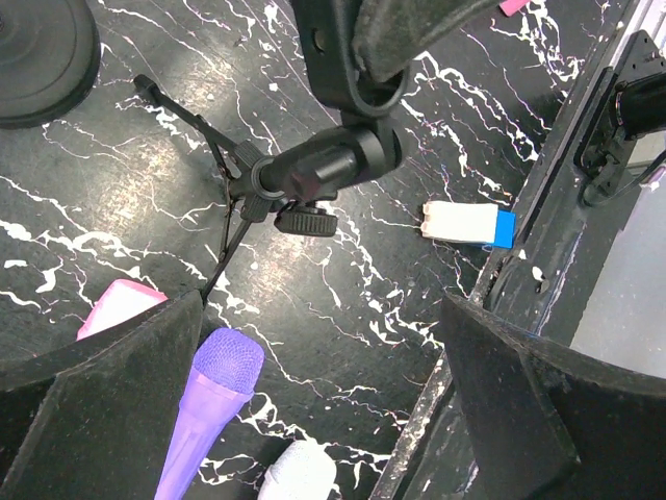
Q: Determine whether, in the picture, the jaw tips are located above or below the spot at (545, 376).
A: above
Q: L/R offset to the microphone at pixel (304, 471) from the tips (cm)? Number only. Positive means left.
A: 1.3
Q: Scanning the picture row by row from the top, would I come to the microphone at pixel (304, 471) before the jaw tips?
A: no
